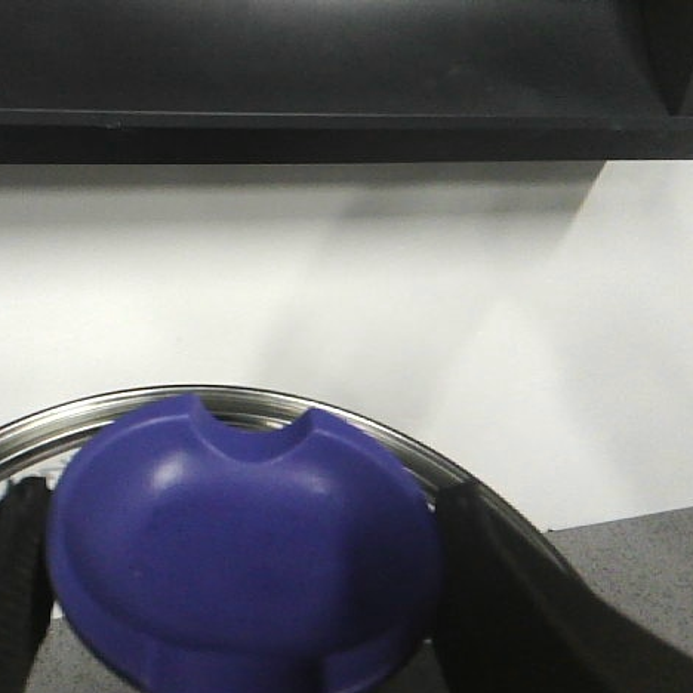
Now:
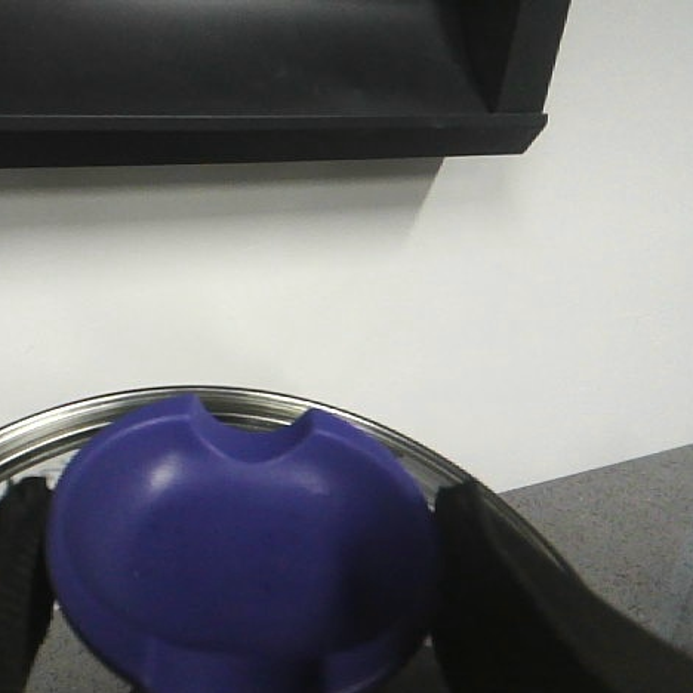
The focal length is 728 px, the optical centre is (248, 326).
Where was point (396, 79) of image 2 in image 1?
[571, 78]
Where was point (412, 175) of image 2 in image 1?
[570, 179]
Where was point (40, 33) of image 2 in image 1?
[223, 31]
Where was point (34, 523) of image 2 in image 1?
on the gripper
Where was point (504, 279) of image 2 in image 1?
[659, 292]
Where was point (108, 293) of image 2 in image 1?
[256, 290]
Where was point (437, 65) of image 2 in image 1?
[615, 65]
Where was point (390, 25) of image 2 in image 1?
[567, 23]
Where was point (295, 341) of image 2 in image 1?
[434, 346]
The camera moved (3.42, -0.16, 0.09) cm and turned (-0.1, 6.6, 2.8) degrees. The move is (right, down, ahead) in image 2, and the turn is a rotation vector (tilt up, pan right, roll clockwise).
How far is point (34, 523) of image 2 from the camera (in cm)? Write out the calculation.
Match in image 1: it moves with the camera, so can't triangulate
Depth ≈ 11.0 cm
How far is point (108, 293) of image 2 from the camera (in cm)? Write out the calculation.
Match in image 1: (256, 290)
Lens distortion: small
Corrected for the turn = (256, 290) rotated by (0.1, -6.6, -2.8) degrees = (170, 290)
Parallax in x = 170 - 108 = 62 px
Pixels from centre = 170 - 248 = -78 px
Depth = (focal length · move right - pixels from centre · move ahead) / parallax = (728 · 3.42 - (-78) · 0.09) / 62 = (2489.76 - (-7.02)) / 62 = 2496.78 / 62 = 40.3 cm
